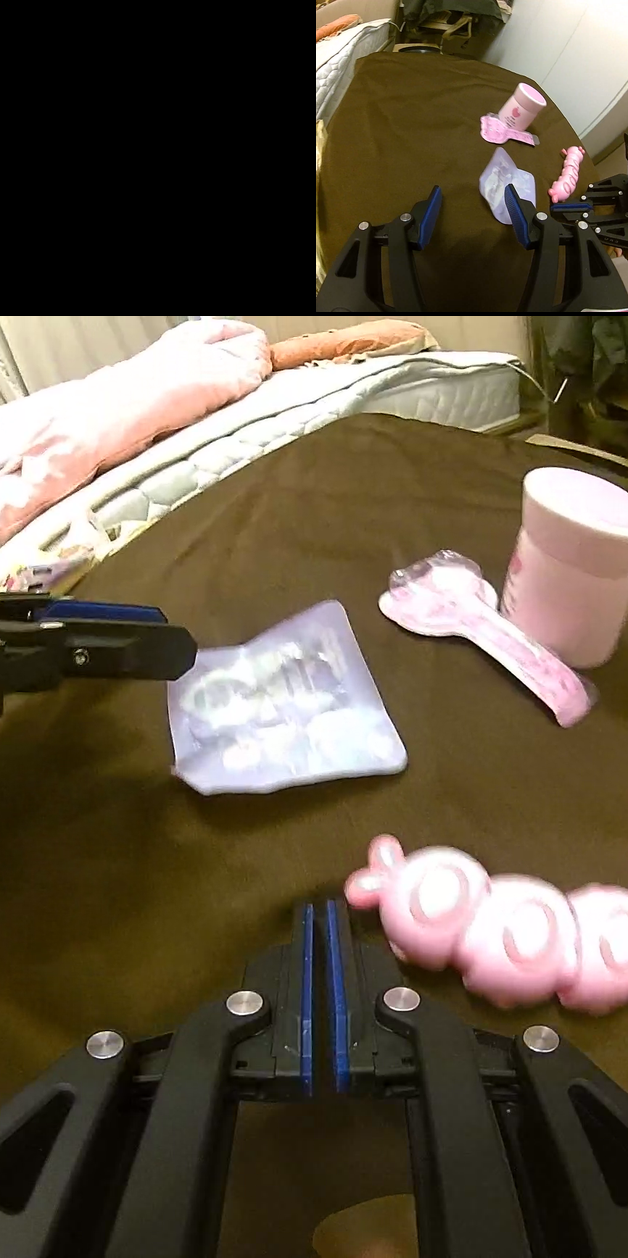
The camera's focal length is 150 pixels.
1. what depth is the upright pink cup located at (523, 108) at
About 191 mm.
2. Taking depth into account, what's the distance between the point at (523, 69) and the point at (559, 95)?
About 382 mm.
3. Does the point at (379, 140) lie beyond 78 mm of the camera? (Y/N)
Y.
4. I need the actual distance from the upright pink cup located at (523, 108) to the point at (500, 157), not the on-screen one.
About 80 mm.
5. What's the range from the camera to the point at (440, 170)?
About 146 mm.
